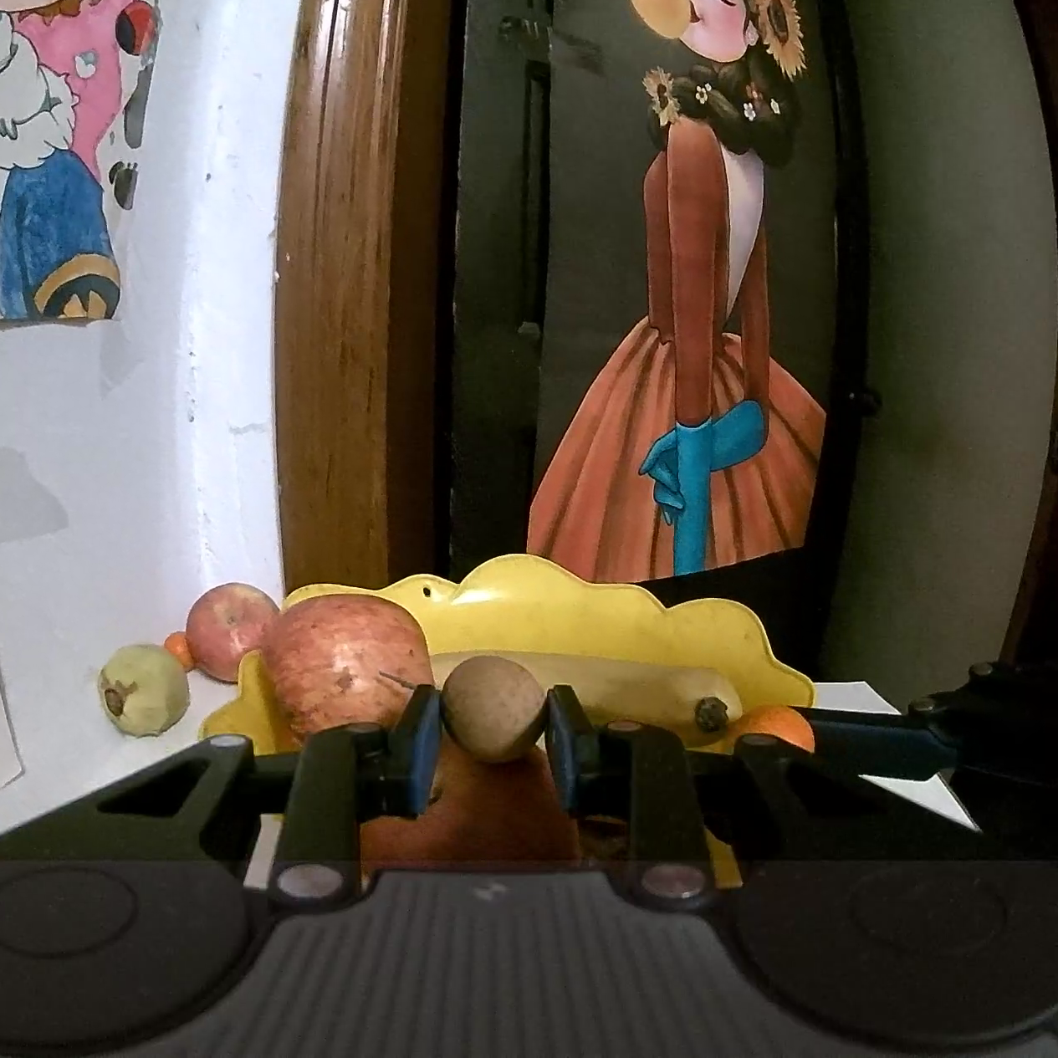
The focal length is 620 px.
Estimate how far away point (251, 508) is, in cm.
42.1
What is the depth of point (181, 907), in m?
0.050
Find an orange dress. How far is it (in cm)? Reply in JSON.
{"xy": [595, 519], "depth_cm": 75.0}
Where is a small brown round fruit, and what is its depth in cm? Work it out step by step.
Location: (493, 704)
Edge pixels: (493, 656), (493, 763)
Apparent size = 763 − 656 = 107 px
Physical size ≈ 2.7 cm
Depth = focal length × physical size ÷ apparent size = 620 × 2.7 ÷ 107 = 15.6 cm
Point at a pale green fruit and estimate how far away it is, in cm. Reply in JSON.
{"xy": [140, 686], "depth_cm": 29.7}
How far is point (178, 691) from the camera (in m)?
0.322
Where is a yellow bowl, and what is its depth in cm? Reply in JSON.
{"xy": [521, 603], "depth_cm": 30.1}
